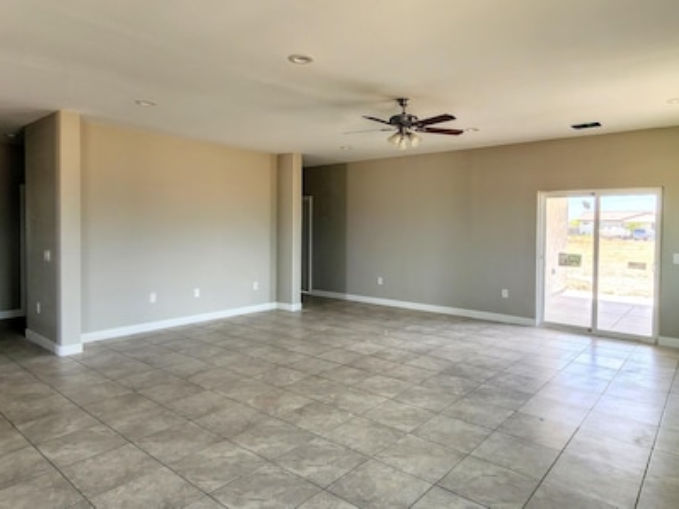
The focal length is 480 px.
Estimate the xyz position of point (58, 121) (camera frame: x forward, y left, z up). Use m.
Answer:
(5.18, 3.03, 1.43)

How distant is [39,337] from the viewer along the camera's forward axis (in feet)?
18.9

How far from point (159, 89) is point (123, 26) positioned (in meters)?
1.40

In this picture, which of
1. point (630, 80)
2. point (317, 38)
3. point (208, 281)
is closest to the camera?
point (317, 38)

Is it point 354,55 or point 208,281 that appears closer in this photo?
point 354,55

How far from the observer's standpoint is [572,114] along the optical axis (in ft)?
17.0

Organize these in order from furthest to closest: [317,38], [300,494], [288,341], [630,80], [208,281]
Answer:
[208,281] → [288,341] → [630,80] → [317,38] → [300,494]

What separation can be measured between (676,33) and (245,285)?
6351mm

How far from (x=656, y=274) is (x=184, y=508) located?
5906mm

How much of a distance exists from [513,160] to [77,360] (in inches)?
244

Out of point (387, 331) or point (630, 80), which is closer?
point (630, 80)

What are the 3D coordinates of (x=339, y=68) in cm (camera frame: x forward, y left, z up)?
(370, 0, 142)

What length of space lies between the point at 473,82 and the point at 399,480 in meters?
3.13

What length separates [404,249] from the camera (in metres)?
8.38

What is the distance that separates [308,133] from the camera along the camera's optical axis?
6.31 m

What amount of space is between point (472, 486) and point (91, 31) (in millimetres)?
3553

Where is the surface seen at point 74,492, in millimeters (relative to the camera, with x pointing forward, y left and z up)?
(2596, 1437, -1289)

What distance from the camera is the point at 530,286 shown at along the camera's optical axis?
274 inches

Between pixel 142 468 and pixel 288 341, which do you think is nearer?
pixel 142 468

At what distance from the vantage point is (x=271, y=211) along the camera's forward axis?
8.22 m

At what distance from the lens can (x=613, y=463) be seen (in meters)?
3.00

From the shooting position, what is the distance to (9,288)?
23.9ft

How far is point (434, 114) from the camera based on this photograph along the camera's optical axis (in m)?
5.23
